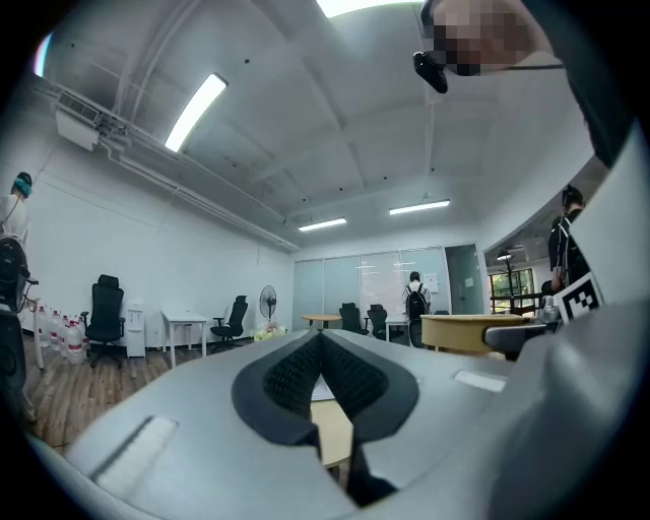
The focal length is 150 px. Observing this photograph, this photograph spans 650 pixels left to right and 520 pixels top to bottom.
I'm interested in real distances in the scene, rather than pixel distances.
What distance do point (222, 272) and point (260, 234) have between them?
1369 mm

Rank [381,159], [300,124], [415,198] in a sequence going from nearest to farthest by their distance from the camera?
[300,124] → [381,159] → [415,198]

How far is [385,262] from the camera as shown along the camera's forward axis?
418.9 centimetres

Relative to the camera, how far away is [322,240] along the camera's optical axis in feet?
17.325

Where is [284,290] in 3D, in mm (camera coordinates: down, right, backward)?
(1108, -1292, -4989)

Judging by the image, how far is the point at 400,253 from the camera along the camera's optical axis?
4.050 meters

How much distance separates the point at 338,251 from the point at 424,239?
8.485 ft

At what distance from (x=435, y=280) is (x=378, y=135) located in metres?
3.624

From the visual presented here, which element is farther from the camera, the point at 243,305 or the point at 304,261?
the point at 304,261

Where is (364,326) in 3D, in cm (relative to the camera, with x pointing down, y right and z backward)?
(189.1, 111.9, -393.6)

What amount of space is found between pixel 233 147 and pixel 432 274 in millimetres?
5488

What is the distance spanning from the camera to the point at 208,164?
2.677 metres

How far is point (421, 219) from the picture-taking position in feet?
13.012

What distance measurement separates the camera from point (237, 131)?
2100 millimetres

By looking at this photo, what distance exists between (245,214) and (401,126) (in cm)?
419.8

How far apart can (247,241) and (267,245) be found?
29.24 inches

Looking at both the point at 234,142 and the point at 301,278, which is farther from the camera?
the point at 301,278

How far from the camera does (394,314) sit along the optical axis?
3.715 m

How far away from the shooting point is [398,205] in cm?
417.6

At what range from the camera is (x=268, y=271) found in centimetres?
450.4

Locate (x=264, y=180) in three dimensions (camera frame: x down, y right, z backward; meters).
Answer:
(-1.961, -1.479, -3.479)

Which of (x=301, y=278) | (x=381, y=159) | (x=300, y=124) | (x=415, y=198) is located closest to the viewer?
(x=300, y=124)

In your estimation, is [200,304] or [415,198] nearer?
[200,304]
